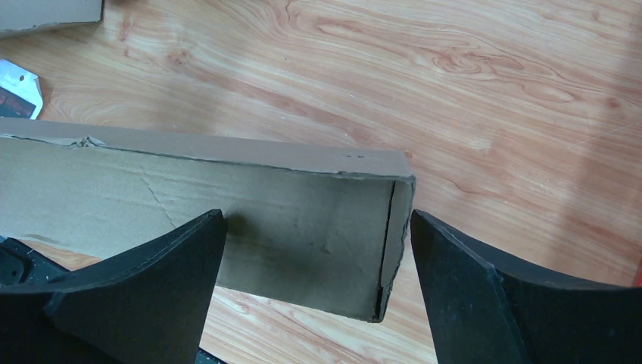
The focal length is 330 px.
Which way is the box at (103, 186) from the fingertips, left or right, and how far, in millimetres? Maybe 100 millimetres to the left.
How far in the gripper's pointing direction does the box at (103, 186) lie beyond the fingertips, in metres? Approx. 0.018 metres.
